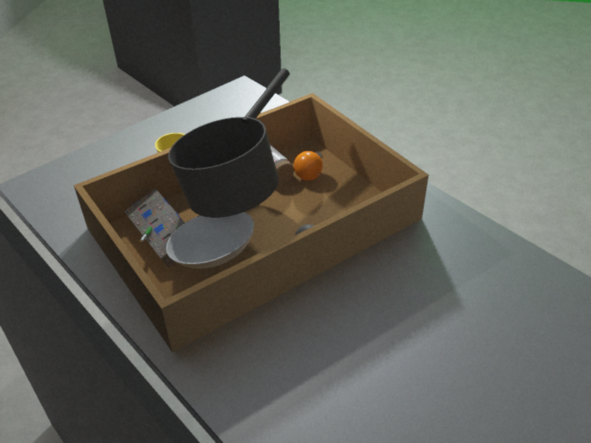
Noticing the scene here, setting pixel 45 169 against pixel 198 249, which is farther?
pixel 45 169

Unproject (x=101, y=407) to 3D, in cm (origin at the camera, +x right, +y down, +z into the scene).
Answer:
(-27.8, 26.6, 91.3)

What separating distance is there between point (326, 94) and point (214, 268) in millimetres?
2415

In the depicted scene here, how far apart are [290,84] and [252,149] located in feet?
8.223

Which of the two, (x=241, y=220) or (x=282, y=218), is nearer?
(x=241, y=220)

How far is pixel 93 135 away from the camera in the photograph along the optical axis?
3.277 metres

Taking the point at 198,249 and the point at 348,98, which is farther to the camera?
the point at 348,98

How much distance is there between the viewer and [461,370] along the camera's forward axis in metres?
1.088

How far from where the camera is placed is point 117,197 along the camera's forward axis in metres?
1.358

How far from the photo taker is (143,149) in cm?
158.5

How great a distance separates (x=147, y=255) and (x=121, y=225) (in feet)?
0.380

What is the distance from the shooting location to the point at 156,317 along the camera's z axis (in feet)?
3.671

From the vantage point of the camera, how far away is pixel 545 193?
2.866 metres

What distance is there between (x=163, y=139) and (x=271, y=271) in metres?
0.489

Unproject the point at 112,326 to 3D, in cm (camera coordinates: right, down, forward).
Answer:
(-67.4, 38.6, 234.8)

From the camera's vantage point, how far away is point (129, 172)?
1339 millimetres

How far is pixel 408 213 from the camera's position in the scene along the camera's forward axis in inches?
52.50

